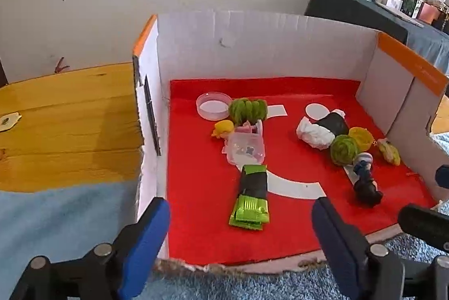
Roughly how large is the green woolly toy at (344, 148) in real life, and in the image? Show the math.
Physical span ≈ 3.0 cm
Edge pixels: (335, 164), (351, 137)
Span in pixels = √((351 − 335)² + (164 − 137)²) = 31 px
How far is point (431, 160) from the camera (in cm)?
20.5
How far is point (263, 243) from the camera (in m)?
0.169
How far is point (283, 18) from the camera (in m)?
0.251
